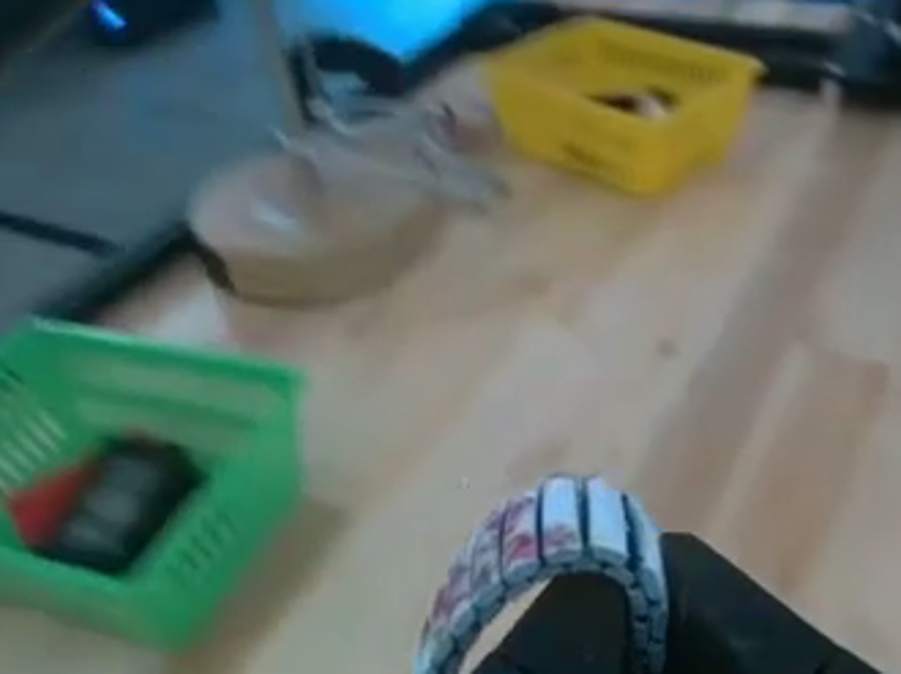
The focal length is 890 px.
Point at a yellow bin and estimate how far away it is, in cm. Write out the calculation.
Pixel: (591, 55)
Edge pixels: (487, 72), (736, 135)
Apparent size = √((736 − 487)² + (135 − 72)²) = 257 px
Actual size ≈ 16.8 cm
Depth = focal length × actual size ÷ apparent size = 890 × 16.8 ÷ 257 = 58.2 cm
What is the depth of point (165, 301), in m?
0.500
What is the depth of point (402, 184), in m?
0.515
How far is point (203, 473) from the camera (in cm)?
39.3
